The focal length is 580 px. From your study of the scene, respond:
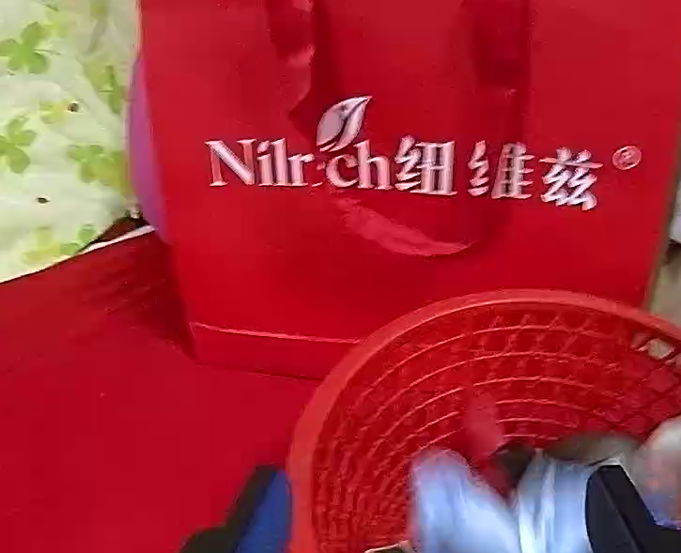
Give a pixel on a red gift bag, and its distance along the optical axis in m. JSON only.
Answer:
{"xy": [416, 133], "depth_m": 0.344}

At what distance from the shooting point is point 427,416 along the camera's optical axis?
310mm

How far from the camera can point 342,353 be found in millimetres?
439

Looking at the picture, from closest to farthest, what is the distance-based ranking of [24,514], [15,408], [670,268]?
1. [24,514]
2. [15,408]
3. [670,268]

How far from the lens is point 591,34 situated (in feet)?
0.919

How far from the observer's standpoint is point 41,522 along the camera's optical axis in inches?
14.38

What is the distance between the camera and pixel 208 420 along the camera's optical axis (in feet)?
1.428

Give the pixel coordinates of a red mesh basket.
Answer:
(530, 360)

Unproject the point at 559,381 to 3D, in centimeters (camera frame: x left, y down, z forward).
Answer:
(-12.5, 6.0, 31.2)

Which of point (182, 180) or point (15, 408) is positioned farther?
point (15, 408)

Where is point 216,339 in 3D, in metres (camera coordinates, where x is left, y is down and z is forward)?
(0.103, 0.050, 0.468)

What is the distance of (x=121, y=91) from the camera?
0.857m

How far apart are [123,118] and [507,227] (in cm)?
75.1

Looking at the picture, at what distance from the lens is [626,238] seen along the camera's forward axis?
0.335m

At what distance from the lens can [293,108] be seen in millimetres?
343

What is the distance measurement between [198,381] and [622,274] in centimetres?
34.1

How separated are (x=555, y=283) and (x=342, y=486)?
0.678 ft

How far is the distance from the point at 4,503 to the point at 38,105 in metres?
0.697

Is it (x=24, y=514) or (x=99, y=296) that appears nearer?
(x=24, y=514)
